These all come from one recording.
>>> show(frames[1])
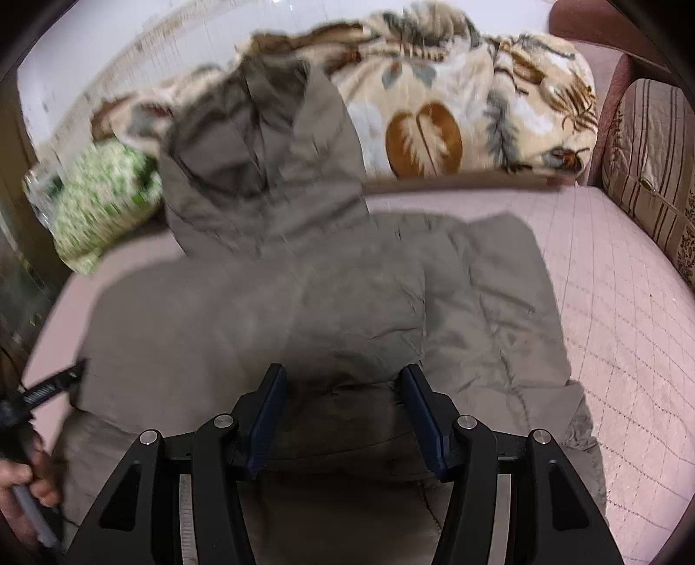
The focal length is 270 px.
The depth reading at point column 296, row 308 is 161 mm.
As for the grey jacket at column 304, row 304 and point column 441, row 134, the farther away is point column 441, row 134.
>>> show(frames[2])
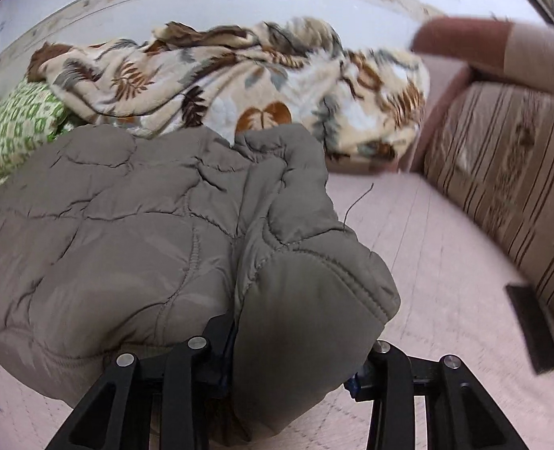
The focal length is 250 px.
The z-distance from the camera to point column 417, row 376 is 60 mm.
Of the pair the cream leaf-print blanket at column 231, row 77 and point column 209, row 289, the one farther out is the cream leaf-print blanket at column 231, row 77.
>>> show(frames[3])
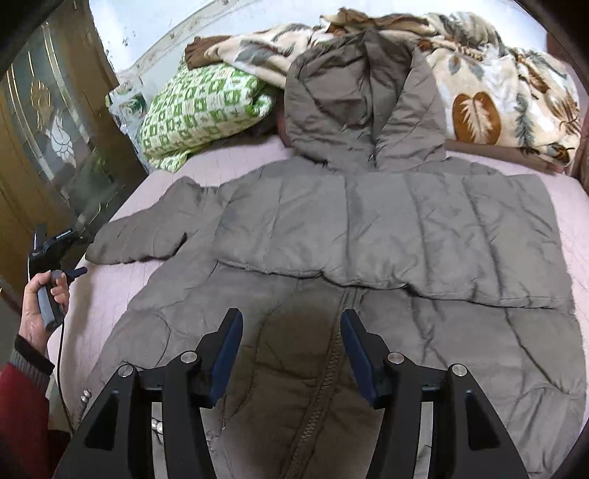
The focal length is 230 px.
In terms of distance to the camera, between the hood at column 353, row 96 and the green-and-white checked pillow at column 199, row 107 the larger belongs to the green-and-white checked pillow.
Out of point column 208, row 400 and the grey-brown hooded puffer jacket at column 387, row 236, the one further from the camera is the grey-brown hooded puffer jacket at column 387, row 236.
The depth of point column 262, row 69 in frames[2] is 448 mm.
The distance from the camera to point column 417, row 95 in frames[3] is 241 mm.
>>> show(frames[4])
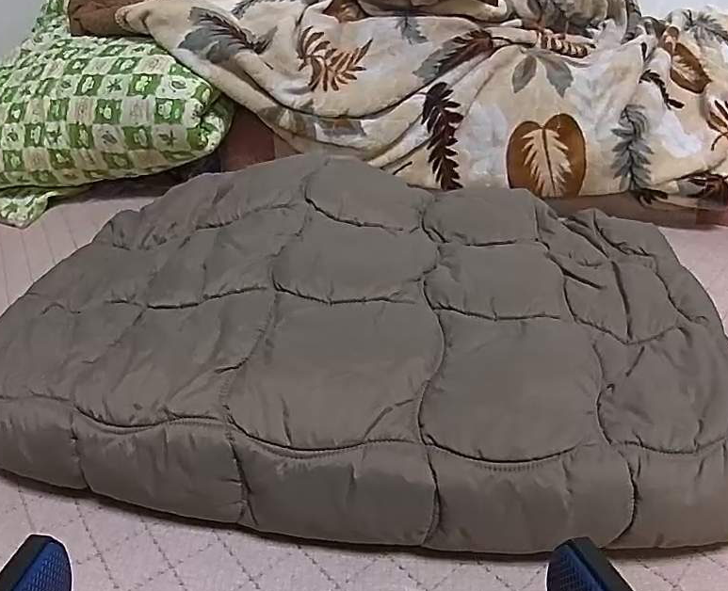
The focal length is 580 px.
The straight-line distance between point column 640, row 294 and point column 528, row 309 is 104 mm.
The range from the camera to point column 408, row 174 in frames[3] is 235 mm.
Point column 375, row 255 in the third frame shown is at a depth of 177 mm.
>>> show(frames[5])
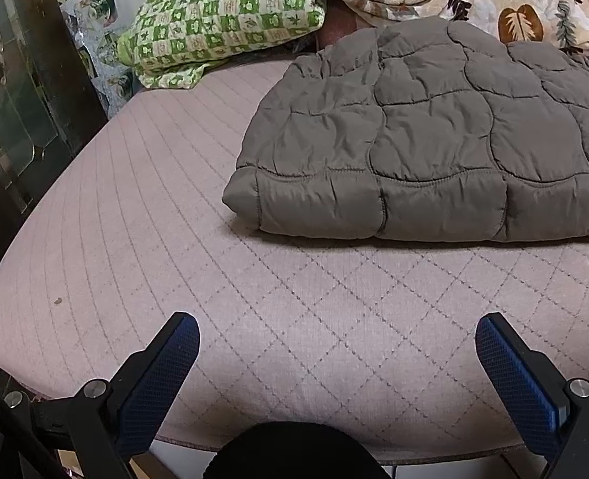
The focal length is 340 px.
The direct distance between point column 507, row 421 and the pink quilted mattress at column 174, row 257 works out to 327 mm.
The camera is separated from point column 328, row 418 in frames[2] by 142 mm.
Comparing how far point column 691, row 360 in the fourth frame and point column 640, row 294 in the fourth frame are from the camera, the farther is point column 640, row 294 in the fourth frame.
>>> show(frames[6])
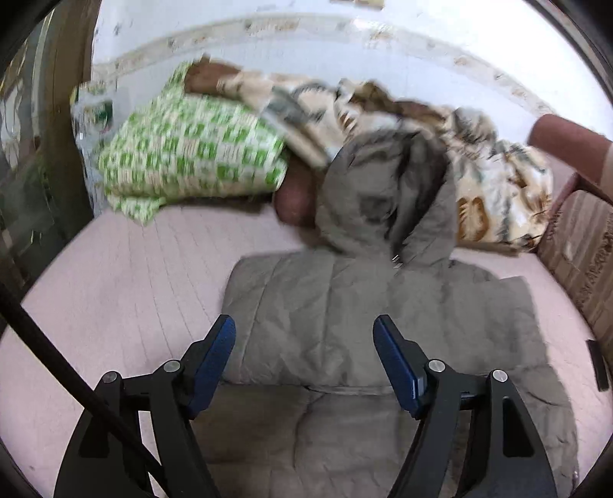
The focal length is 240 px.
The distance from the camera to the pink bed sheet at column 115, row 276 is 325 mm.
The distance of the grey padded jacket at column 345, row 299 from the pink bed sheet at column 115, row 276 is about 395 mm.
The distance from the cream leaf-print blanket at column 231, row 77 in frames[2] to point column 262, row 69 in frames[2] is 70 mm.
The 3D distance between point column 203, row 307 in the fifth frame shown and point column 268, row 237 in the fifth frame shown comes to 91 mm.
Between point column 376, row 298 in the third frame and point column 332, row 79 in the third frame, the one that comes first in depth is point column 376, row 298 in the third frame.
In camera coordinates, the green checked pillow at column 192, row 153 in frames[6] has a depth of 386 mm.
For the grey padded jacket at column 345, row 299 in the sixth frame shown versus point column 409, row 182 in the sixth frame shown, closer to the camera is the grey padded jacket at column 345, row 299 in the sixth frame shown.
